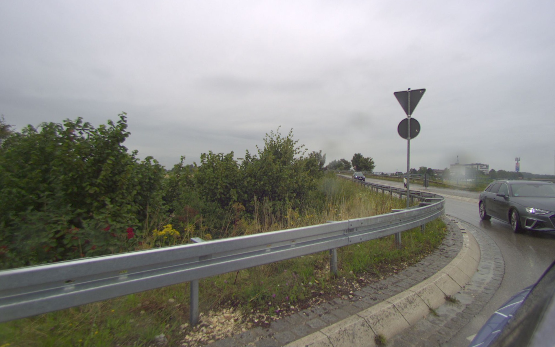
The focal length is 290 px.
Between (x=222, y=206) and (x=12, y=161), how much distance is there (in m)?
4.71

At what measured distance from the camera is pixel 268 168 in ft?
28.3

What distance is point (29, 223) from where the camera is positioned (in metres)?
4.41

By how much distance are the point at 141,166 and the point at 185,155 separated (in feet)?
9.88

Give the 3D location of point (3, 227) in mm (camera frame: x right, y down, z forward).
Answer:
(-4435, 910, 4714)

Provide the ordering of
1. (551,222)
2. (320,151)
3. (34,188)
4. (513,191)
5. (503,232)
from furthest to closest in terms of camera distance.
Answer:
(320,151)
(513,191)
(503,232)
(551,222)
(34,188)

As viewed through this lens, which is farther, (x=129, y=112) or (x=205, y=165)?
(x=205, y=165)

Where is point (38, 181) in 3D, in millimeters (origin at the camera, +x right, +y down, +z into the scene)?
(-4793, 212, 5835)

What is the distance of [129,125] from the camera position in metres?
6.08

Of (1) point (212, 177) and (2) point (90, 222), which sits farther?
(1) point (212, 177)

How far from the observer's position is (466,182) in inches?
1553

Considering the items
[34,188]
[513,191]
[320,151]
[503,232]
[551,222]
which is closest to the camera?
[34,188]

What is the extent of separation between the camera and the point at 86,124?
18.9ft

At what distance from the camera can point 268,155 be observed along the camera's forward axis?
28.0 ft

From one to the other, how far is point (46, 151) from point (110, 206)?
1.52m

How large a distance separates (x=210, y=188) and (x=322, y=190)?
19.4 feet

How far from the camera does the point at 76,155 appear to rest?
17.0 feet

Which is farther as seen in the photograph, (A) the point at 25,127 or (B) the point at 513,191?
(B) the point at 513,191

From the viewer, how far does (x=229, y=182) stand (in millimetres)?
8338

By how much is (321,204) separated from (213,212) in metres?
5.94

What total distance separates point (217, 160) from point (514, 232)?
8585mm

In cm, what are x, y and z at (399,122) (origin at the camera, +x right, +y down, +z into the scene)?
(360, -130, 819)

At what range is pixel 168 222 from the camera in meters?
9.55
